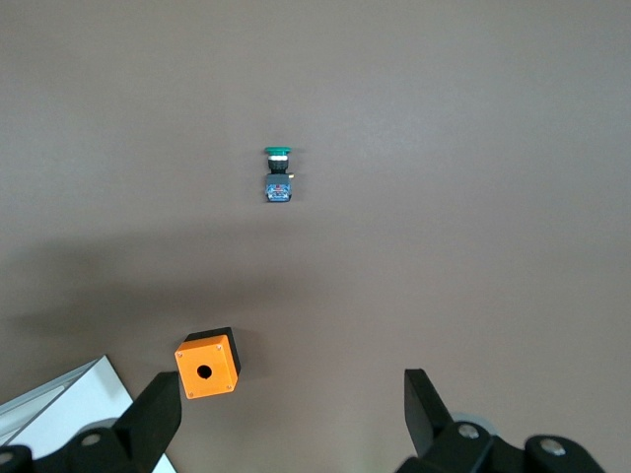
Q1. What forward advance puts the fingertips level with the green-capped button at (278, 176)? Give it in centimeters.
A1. 40

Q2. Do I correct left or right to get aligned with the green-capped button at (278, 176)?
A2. left

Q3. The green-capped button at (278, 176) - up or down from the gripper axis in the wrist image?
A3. up

